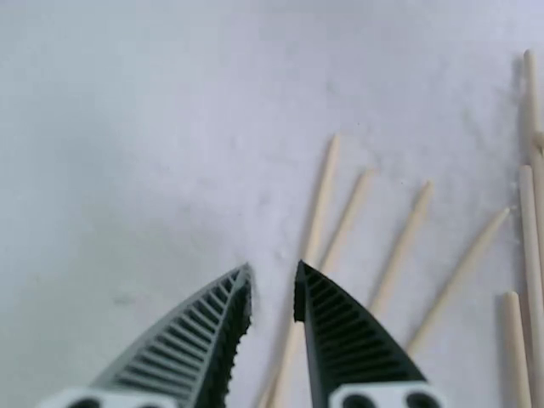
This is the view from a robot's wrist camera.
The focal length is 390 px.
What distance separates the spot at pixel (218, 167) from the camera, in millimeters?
190 millimeters
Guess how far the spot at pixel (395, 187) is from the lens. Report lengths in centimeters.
18 centimeters
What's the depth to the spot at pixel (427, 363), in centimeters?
17 centimeters
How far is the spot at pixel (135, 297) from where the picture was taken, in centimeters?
19 centimeters
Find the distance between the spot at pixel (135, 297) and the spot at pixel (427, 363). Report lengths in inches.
5 inches
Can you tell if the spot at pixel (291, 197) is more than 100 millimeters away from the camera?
Yes
